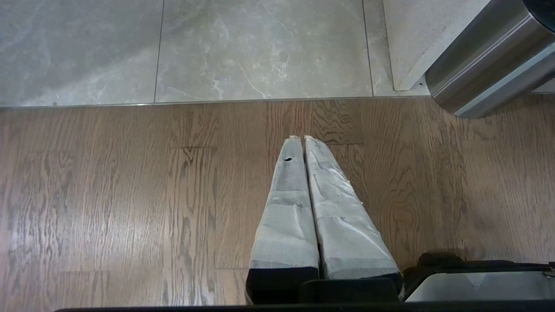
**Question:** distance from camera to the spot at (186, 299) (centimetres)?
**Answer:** Maybe 65.9 cm.

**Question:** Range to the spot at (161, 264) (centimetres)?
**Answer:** The depth is 68.1 cm.

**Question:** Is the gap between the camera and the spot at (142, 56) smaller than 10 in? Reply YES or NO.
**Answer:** NO

